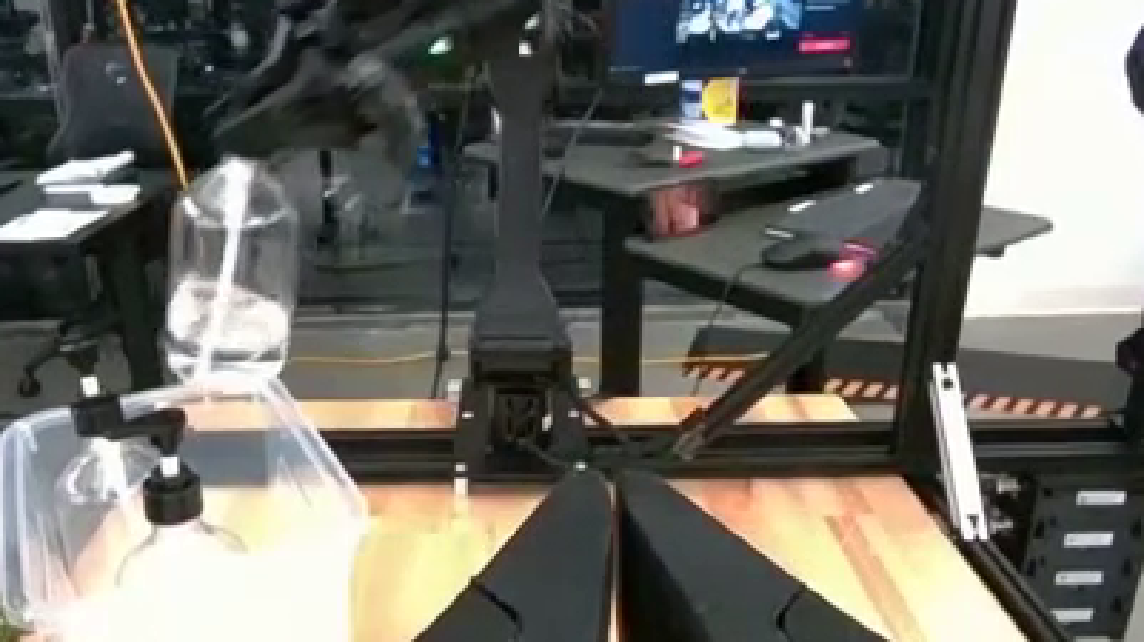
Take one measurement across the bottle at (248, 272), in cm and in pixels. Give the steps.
Real span ≈ 7.0 cm
Edges: (172, 266), (294, 276)
Span in the image = √((294 - 172)² + (276 - 266)²) = 122 px
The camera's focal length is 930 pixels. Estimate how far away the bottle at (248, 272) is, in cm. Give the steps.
Distance from the camera = focal length · real span / span in the image = 930 · 7.0 / 122 = 53.4 cm
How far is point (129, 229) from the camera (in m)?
2.12
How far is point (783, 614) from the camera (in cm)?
6.9
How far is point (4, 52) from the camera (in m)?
3.37
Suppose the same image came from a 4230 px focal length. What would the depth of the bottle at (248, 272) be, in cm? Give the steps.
Distance from the camera = focal length · real span / span in the image = 4230 · 7.0 / 122 = 242.7 cm
